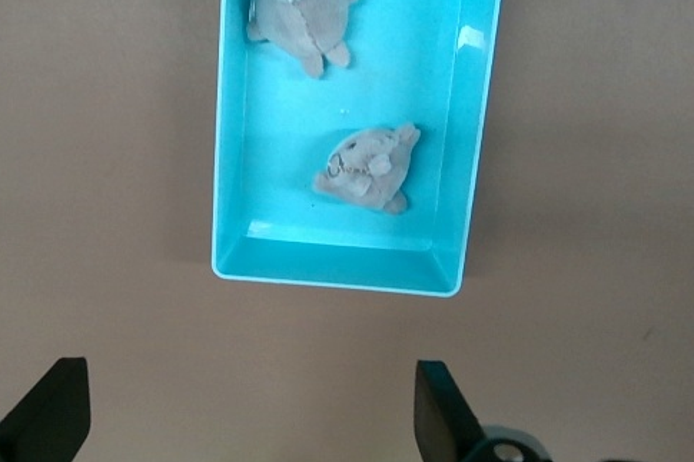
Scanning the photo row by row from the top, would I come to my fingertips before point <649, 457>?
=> Yes
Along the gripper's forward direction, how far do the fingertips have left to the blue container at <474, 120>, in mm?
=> Around 357mm
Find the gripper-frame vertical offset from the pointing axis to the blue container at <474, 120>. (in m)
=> Up by 0.089m
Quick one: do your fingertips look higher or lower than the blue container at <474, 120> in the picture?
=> Lower
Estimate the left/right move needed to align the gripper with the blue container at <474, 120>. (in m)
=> Right by 0.183m
